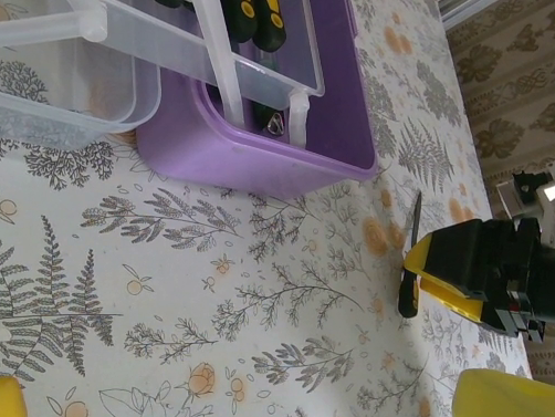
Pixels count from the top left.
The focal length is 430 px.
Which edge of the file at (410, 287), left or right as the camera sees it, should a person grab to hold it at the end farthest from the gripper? right
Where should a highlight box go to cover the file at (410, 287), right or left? right
